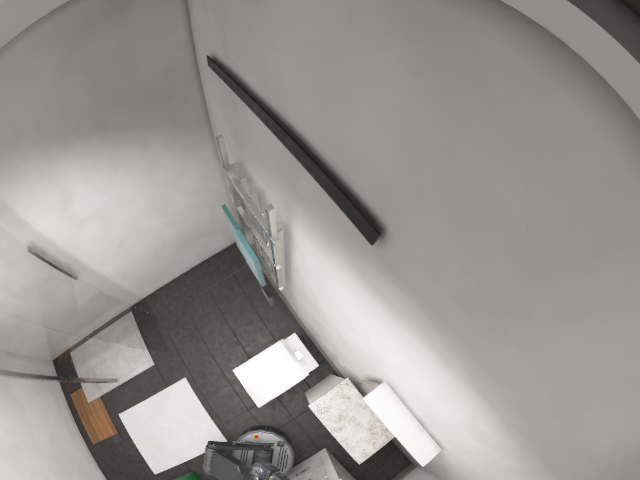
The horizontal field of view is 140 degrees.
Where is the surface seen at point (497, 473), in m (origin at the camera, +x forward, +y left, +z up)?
(0.534, -0.668, -0.879)

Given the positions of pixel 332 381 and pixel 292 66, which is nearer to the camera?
pixel 292 66

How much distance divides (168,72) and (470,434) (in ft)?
6.326

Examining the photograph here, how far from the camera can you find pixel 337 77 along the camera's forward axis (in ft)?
1.229

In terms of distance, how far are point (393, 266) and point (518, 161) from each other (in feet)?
1.193

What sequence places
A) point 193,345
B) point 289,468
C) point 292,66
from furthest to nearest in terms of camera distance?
1. point 193,345
2. point 289,468
3. point 292,66

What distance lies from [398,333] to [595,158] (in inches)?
25.85

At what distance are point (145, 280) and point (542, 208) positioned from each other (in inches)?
106.66

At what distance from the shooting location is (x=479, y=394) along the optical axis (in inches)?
18.47

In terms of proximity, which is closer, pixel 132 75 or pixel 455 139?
pixel 455 139

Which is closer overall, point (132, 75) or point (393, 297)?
point (393, 297)

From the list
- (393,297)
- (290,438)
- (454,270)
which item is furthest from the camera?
(290,438)

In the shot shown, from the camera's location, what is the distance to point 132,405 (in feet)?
5.790

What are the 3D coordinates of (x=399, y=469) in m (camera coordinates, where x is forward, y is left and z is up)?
(1.785, -0.780, -2.252)

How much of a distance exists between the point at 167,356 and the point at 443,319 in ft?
8.343

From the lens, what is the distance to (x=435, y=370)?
0.607 m

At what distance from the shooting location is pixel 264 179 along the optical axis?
1.009 metres

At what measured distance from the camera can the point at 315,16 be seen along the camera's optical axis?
31.9 cm

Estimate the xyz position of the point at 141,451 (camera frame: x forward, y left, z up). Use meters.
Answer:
(1.546, 1.769, -2.096)

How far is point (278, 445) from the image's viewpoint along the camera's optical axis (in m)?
1.619

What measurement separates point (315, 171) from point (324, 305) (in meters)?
0.828

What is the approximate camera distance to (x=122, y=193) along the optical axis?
127.6 cm

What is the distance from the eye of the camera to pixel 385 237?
0.515 metres
